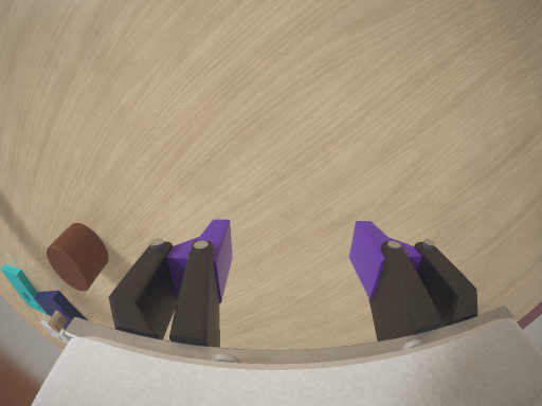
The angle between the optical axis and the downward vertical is 29 degrees.
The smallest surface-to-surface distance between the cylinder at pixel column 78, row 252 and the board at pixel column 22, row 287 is 27.3 centimeters.
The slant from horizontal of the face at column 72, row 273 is 0 degrees.
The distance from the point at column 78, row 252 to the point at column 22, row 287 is 35.9 centimeters.
